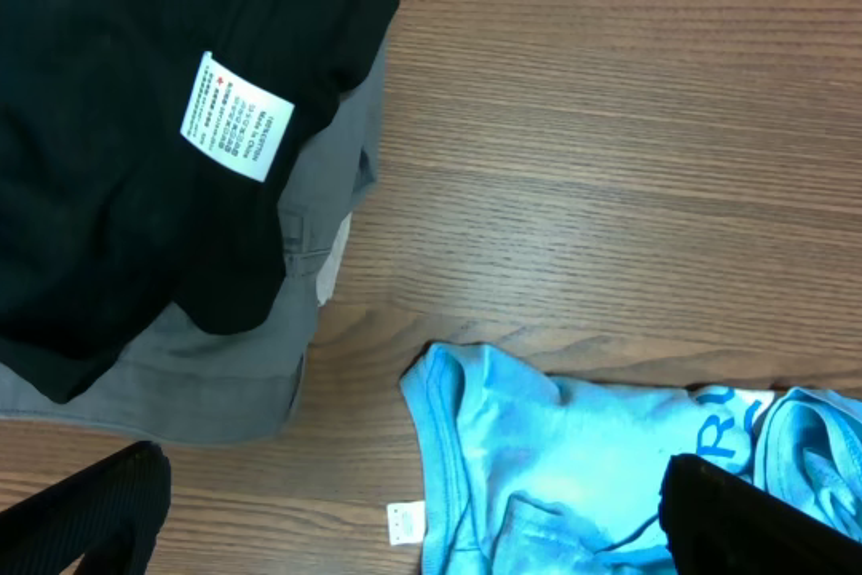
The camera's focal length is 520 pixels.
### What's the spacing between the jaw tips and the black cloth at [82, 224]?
14.2 cm.

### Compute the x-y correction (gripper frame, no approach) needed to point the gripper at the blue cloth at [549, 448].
Right 8.2 cm and down 15.7 cm.

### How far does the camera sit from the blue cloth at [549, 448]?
32.0 cm.

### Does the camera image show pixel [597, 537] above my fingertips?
No.

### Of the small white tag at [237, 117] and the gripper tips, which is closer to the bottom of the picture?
The gripper tips.

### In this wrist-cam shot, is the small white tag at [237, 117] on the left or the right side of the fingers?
Left.

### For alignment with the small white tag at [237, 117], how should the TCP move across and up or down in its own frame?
Left 5.2 cm and up 5.1 cm.

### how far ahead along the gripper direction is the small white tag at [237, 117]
8.6 cm.

